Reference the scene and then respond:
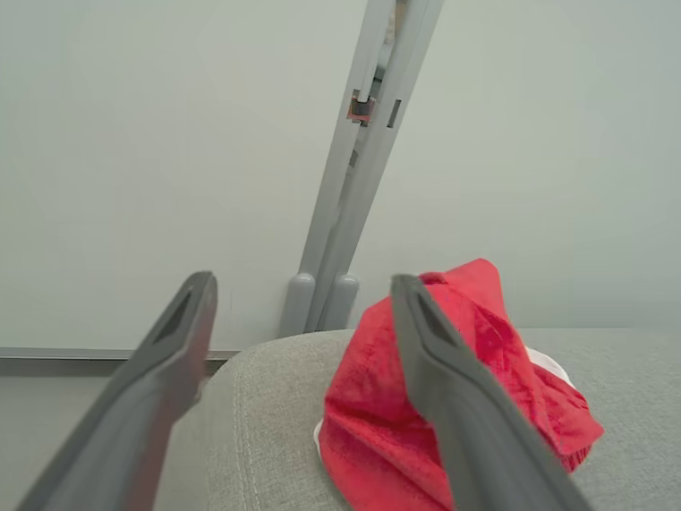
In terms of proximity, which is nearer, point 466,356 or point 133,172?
point 466,356

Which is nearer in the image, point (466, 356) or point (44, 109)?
point (466, 356)

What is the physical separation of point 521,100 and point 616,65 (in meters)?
0.137

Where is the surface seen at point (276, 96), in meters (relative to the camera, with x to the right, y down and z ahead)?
(-0.074, -0.186, 0.503)

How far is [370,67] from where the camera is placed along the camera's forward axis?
20.60 inches

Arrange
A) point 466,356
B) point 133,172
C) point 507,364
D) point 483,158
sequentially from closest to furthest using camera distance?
point 466,356, point 507,364, point 133,172, point 483,158

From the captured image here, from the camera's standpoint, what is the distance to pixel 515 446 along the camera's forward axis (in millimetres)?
69

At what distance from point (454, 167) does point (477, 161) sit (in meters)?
0.035

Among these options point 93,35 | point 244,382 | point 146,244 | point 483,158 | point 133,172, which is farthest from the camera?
point 483,158

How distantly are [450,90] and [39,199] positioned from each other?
51.8 centimetres

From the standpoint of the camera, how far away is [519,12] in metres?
0.534

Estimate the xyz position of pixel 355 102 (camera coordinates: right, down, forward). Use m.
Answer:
(0.019, -0.188, 0.539)

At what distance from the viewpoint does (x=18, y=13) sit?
0.377 meters

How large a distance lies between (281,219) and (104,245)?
0.233 m

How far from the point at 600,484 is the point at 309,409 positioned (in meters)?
0.188

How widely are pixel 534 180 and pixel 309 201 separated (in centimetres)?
34.0

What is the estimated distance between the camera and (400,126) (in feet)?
1.877

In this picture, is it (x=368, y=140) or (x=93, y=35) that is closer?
(x=93, y=35)

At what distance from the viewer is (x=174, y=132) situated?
0.485 metres

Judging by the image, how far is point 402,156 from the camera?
0.595 m

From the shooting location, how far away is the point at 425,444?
23.1cm

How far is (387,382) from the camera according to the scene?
0.742ft

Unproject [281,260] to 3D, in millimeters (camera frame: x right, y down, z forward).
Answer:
(-84, 8, 623)
